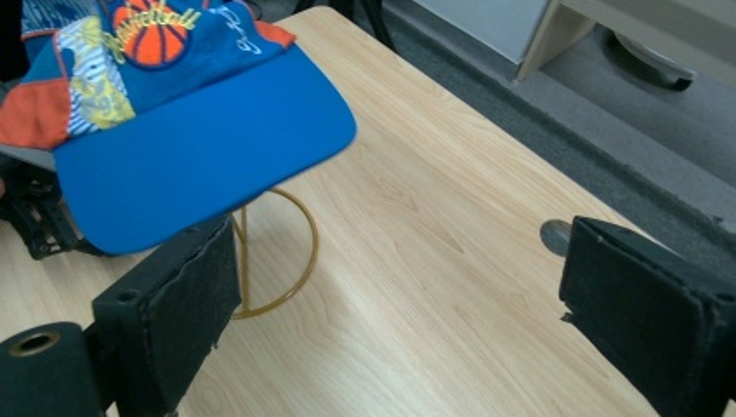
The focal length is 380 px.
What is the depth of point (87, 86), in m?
0.187
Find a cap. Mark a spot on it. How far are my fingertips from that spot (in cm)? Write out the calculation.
Where the fingertips would meet: at (397, 230), depth ≈ 11.2 cm
Cap: at (177, 101), depth ≈ 17.7 cm
Forward = object depth - fingertip depth = 17.7 - 11.2 = 6.5 cm
Right of the fingertips ≈ -9.8 cm
Down from the fingertips ≈ -5.7 cm
Straight-line distance = sqrt(forward^2 + right^2 + down^2) = sqrt(6.5^2 + (-9.8)^2 + (-5.7)^2) = 13.1 cm
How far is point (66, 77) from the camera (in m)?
0.191
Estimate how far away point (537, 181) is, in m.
0.478
